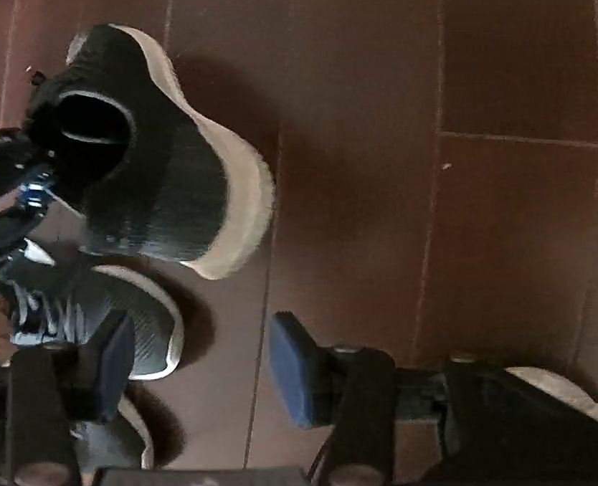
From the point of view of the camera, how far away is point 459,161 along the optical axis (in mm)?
365

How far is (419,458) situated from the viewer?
1.227ft

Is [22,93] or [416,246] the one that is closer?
[416,246]

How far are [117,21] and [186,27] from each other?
8.7 centimetres

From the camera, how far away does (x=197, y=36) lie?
0.44 m

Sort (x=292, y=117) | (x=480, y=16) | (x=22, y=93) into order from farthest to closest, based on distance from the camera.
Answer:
(x=22, y=93) > (x=292, y=117) > (x=480, y=16)

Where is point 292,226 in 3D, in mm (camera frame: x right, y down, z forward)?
(-5, -13, 419)

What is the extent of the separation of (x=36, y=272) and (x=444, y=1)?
40.4 centimetres

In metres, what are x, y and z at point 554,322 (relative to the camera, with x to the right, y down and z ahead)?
(0.185, 0.059, 0.349)

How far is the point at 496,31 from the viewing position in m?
0.34

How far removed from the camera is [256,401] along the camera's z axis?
0.44 metres

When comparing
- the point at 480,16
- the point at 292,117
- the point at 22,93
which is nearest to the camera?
the point at 480,16

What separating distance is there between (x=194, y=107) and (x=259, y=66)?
0.07m

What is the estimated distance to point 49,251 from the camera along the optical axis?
51.0 centimetres

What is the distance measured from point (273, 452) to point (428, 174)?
26.3 centimetres

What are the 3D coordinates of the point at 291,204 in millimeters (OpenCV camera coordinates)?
(-6, -30, 417)

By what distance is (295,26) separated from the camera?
40.4 cm

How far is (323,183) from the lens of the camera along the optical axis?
40.7cm

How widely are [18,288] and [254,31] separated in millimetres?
300

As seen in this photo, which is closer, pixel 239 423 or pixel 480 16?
pixel 480 16

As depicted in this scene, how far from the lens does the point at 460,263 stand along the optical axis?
1.218ft

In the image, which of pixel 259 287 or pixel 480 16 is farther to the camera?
pixel 259 287

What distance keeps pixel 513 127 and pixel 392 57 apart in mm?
104
